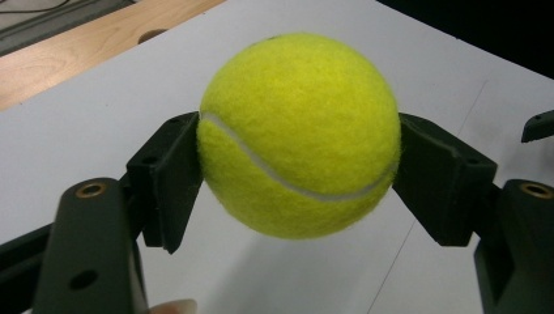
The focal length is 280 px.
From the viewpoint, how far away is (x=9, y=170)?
0.197m

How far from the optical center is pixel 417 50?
13.21 inches

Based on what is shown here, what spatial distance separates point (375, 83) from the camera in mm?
89

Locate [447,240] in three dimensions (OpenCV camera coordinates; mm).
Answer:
(51, 25, 85)

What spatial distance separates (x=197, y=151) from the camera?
101 mm

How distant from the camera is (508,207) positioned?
67 mm

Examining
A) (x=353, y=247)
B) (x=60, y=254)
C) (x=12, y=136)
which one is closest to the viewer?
(x=60, y=254)

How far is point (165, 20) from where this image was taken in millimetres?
352

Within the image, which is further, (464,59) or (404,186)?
(464,59)

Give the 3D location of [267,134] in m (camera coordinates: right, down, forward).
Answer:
(-0.003, -0.007, 0.080)

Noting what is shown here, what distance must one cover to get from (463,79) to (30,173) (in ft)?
1.343

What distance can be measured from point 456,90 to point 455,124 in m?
0.054

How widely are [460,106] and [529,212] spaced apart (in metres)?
0.266

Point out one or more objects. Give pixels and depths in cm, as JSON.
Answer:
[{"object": "tennis ball", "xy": [299, 134], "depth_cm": 7.9}]

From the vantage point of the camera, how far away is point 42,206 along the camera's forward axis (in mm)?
185

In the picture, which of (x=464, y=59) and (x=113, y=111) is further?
(x=464, y=59)

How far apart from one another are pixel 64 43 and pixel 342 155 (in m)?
0.363

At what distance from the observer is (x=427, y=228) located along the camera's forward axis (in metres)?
0.091
